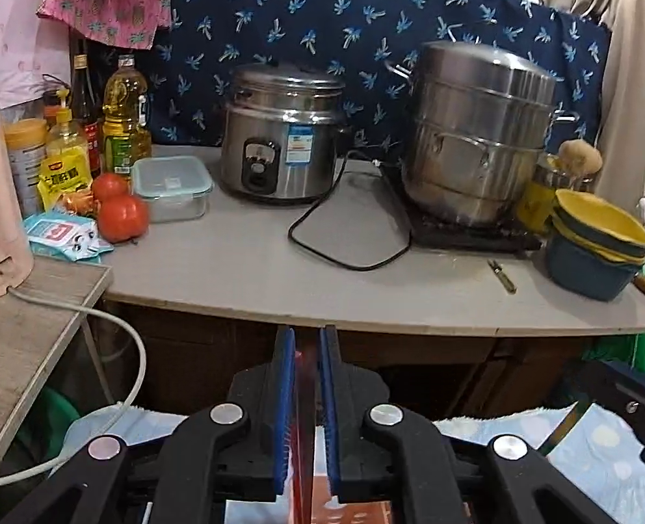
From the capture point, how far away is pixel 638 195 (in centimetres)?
83.3

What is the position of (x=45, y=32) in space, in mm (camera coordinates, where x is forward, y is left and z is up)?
(636, 634, 515)

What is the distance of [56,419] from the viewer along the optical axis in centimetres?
54.0

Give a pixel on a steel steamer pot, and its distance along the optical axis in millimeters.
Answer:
(482, 136), 622 millimeters

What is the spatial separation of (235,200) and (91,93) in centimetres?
42.1

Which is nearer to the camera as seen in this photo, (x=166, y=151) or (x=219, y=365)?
(x=219, y=365)

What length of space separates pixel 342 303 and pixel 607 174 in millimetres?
855

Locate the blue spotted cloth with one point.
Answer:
(631, 467)

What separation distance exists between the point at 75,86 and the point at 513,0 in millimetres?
1091

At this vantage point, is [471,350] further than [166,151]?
No

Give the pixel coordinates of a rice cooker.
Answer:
(280, 136)

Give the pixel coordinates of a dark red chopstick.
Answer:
(303,454)

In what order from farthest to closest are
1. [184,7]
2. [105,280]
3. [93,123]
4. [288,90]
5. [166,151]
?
[166,151] → [184,7] → [93,123] → [288,90] → [105,280]

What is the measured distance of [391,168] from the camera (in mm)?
942

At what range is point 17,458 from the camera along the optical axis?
412 millimetres

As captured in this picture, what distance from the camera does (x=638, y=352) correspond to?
0.721 metres

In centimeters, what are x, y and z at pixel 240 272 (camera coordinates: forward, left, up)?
(59.9, 12.4, -1.6)

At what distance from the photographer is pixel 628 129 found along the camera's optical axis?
0.780 metres

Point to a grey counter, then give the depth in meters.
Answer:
[371, 279], 0.625 meters

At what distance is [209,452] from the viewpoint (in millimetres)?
65

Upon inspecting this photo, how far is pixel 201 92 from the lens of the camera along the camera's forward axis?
0.958 m
